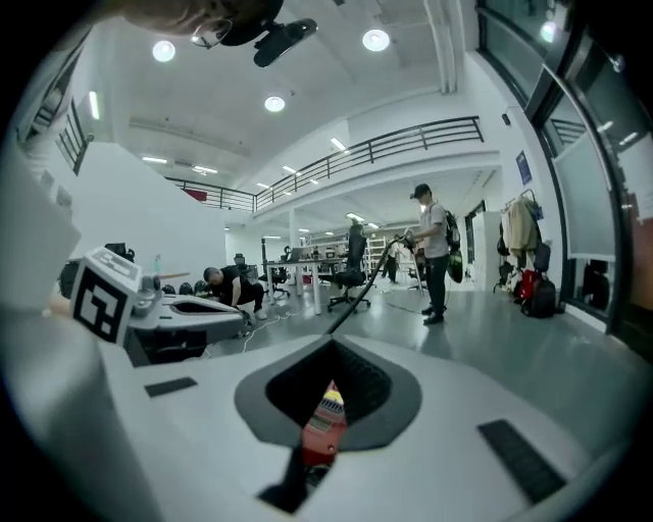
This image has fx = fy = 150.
At what distance from the camera does the spot at pixel x=205, y=210 appear (feet)? Leave out the unit. Answer: 11
In terms of distance from the camera, does the spot at pixel x=262, y=322 exceed the spot at pixel x=407, y=157? Reply YES or NO. Answer: NO.
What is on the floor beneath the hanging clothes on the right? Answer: There are bags on the floor beneath the hanging clothes.
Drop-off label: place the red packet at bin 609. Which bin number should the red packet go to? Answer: Bin 609
What's farther from the viewpoint: the spot at pixel x=212, y=147 or the person located at x=433, y=254? Answer: spot at pixel x=212, y=147
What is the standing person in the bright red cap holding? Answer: The standing person's cap is dark, not bright red, and they are holding a long, dark pole-like or cable-like thing.
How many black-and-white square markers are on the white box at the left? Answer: There is one black-and-white square marker facing the camera.
